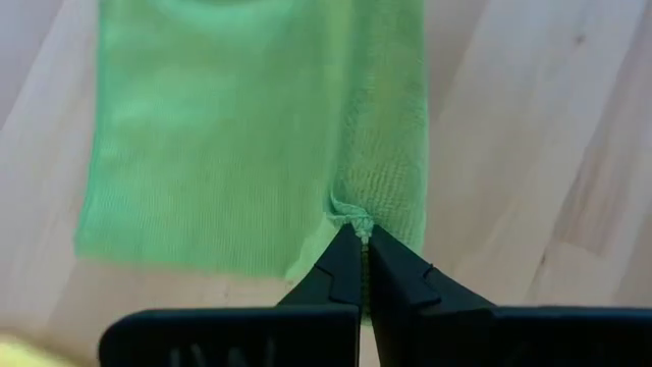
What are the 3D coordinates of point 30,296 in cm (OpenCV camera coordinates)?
(-20.9, 7.6, 22.8)

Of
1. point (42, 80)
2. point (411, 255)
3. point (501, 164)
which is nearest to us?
point (411, 255)

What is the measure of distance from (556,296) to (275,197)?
0.625ft

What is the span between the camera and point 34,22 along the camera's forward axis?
24.4cm

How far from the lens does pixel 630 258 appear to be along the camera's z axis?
0.671 ft

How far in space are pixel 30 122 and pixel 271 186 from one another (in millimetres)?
185

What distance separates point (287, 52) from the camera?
229 mm

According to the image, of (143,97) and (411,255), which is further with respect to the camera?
(143,97)

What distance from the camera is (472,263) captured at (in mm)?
210

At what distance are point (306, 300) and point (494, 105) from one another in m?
0.208

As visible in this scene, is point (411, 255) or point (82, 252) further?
point (82, 252)

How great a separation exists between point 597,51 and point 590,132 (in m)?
0.055

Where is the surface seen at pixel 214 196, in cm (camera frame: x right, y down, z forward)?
(-7.8, 0.7, 22.5)

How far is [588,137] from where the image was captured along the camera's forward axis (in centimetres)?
21.2

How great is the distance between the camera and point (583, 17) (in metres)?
0.218

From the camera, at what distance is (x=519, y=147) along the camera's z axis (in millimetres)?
214

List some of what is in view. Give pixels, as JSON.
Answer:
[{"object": "green towel", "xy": [351, 213]}]

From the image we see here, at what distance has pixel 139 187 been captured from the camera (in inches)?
9.01
